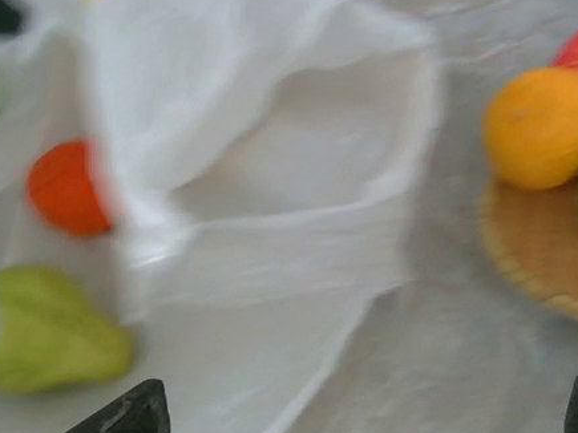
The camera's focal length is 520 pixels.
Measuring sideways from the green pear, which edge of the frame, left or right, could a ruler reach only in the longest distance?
right
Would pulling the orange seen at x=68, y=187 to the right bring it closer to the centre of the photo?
yes
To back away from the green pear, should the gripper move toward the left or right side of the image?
right
